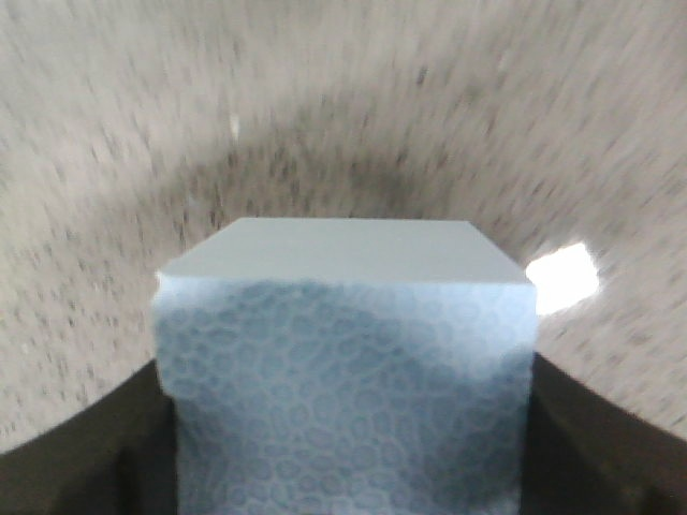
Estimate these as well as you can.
How far does the camera sit from the spot at <266, 403>, in millimetres? Reply in plain English.
As far as I can tell, the spot at <266, 403> is 82 mm from the camera.
How far does the camera sit from the spot at <544, 146>, in millimetres? Reply in plain English.
As far as I can tell, the spot at <544, 146> is 170 mm from the camera.
How far does the camera sit from the spot at <342, 217>, in millimetres? Reply in plain English.
As far as I can tell, the spot at <342, 217> is 181 mm from the camera.
How far does the camera sit from the spot at <40, 217>, in millimetres? Reply in plain English.
As far as I can tell, the spot at <40, 217> is 190 mm from the camera.
How far does the camera sit from the spot at <112, 42>, in millimetres? Reply in plain English.
As far as I can tell, the spot at <112, 42> is 179 mm from the camera.
How far does the camera sit from the spot at <221, 165>, in millimetres? Reply in plain English.
As far as I can tell, the spot at <221, 165> is 182 mm from the camera.
distance camera the spot at <587, 408>
Report lengths in millimetres. Reply in plain English.
From where the picture was taken, the spot at <587, 408> is about 80 mm away.
